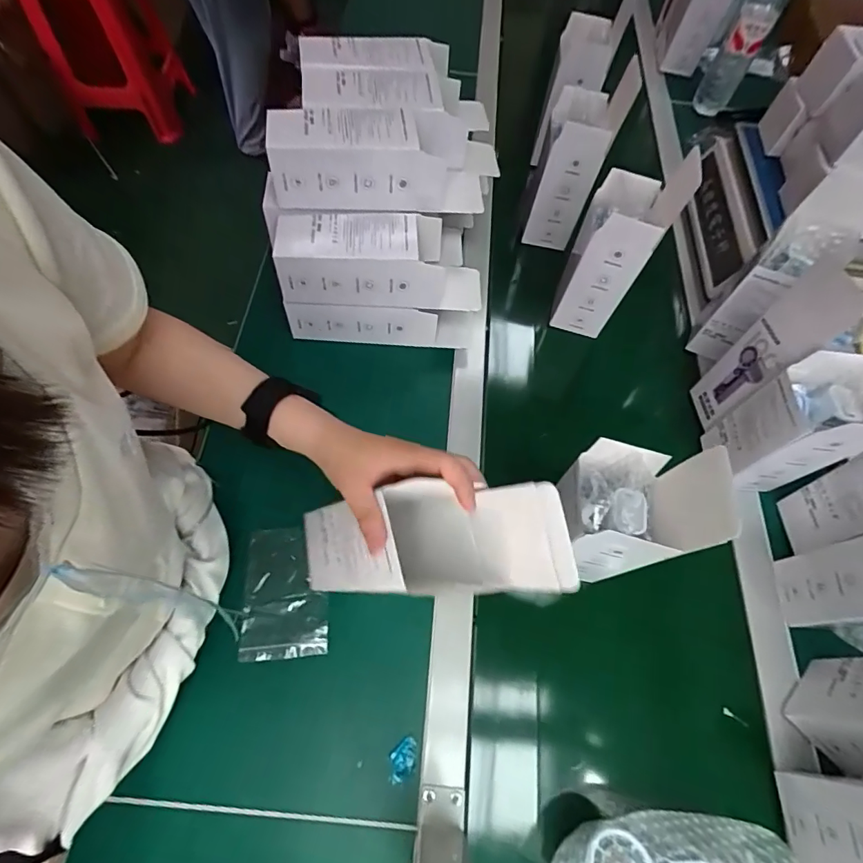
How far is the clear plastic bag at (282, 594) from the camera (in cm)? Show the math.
Edges: (281, 528), (280, 660)
Actual size ≈ 14.3 cm
Size in the image = √((281 - 280)² + (660 - 528)²) = 132 px
Focal length ≈ 470 px
Depth = focal length × actual size / size in the image = 470 × 14.3 / 132 = 50.9 cm
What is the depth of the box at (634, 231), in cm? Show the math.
Edges: (694, 147), (568, 332)
Actual size ≈ 28.4 cm
Size in the image = √((694 - 568)² + (332 - 147)²) = 224 px
Depth = focal length × actual size / size in the image = 470 × 28.4 / 224 = 59.6 cm
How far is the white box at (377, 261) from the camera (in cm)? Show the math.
Edges: (274, 265), (478, 272)
Actual size ≈ 24.8 cm
Size in the image = √((478 - 274)² + (272 - 265)²) = 204 px
Depth = focal length × actual size / size in the image = 470 × 24.8 / 204 = 57.1 cm
